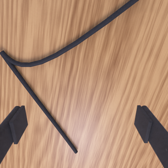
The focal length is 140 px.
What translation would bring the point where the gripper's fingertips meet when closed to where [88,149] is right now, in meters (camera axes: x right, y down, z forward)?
(0.010, 0.086, 0.134)

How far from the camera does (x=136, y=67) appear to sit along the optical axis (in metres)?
0.183

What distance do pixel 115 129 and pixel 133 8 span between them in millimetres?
167

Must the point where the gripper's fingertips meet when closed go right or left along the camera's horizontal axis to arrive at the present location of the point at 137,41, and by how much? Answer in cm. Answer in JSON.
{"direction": "right", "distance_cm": 6.7}

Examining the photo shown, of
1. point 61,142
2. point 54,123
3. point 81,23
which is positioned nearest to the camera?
point 81,23

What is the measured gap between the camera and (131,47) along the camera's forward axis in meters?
0.174

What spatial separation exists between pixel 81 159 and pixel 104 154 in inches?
1.62

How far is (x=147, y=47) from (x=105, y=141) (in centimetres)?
15.5

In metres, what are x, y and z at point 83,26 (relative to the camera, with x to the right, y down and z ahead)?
(-0.001, -0.067, 0.165)

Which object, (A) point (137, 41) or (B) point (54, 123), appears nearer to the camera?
(A) point (137, 41)

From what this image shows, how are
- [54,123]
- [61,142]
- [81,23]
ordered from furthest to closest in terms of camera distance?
[61,142] > [54,123] > [81,23]

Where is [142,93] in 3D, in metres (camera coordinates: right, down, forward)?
(0.082, 0.014, 0.197)

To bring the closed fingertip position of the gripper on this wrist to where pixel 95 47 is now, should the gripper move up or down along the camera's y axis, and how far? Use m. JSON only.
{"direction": "up", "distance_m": 0.067}

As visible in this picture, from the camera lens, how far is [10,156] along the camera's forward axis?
0.775ft

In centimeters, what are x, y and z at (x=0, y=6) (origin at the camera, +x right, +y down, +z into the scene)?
(-9.2, -8.6, 15.6)

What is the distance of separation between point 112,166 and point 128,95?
0.138m

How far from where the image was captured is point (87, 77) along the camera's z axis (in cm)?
18.7

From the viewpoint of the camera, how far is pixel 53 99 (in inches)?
7.82

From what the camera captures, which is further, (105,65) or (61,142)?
(61,142)

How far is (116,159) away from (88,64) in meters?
0.174

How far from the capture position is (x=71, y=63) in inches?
7.09

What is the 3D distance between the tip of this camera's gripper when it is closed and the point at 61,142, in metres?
0.152

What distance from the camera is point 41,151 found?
0.233 metres

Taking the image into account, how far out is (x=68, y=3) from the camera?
0.156 m

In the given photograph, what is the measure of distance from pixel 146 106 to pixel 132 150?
0.573 ft

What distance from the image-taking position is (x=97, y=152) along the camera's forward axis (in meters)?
0.236

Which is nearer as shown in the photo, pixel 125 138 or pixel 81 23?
pixel 81 23
